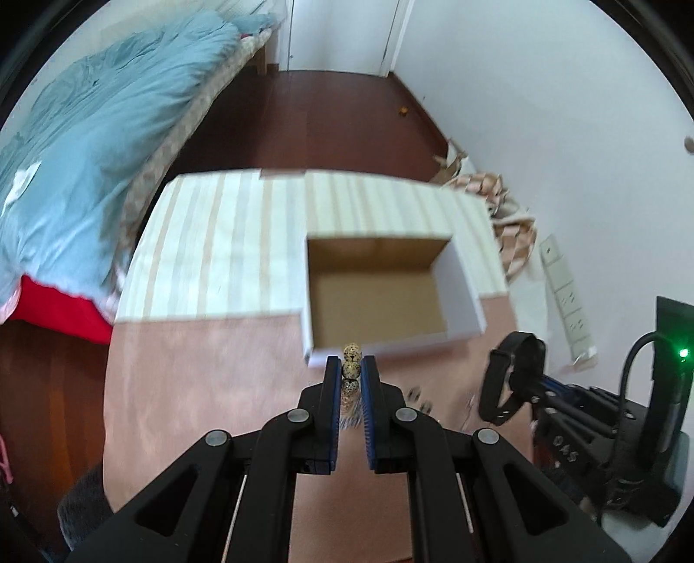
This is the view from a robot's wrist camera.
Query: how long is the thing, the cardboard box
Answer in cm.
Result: 20.1 cm
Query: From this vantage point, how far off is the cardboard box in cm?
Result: 33.0 cm
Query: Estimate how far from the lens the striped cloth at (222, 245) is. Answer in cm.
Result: 32.7 cm
